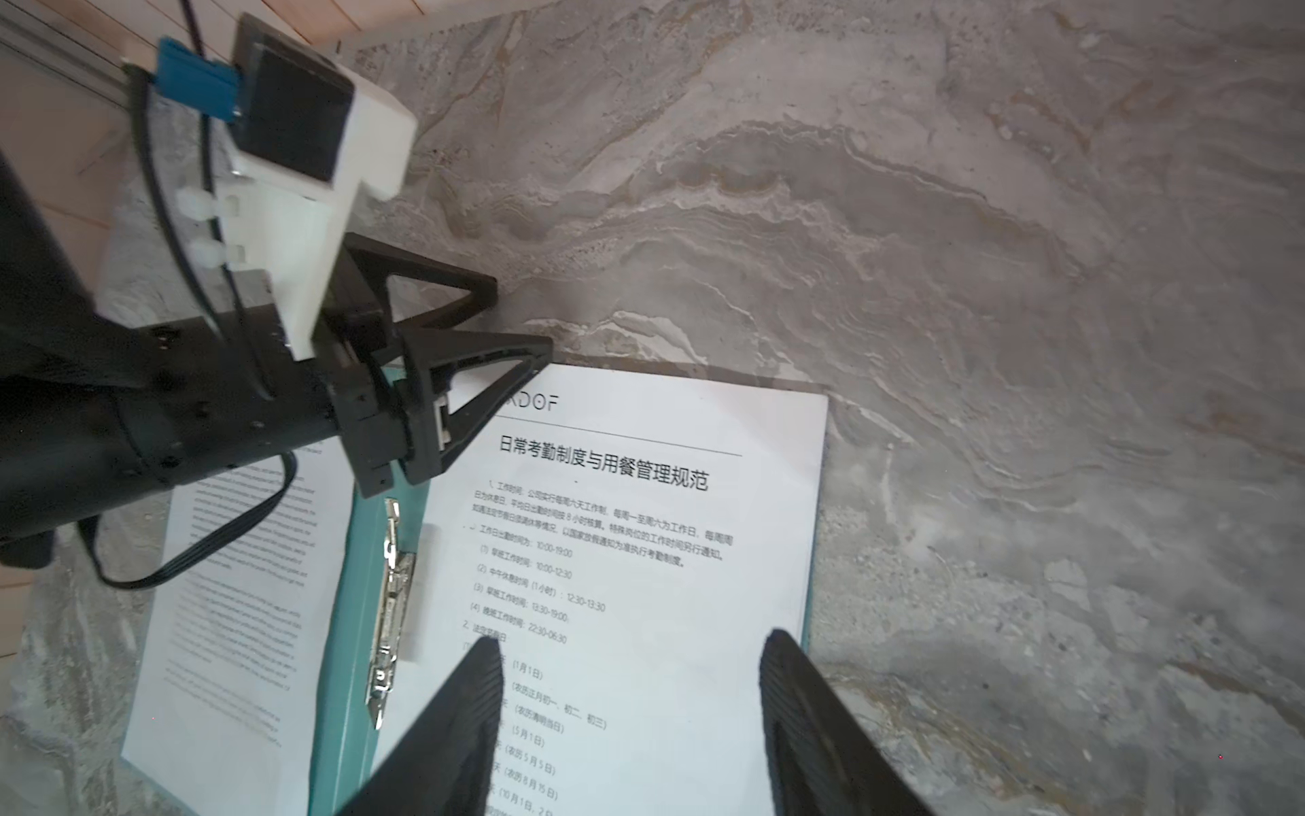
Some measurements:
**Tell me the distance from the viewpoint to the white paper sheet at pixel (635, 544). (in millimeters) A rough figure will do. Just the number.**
223

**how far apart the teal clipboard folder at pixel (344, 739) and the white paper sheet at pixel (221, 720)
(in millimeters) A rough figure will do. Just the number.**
123

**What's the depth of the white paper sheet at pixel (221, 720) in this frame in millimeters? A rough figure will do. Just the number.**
321

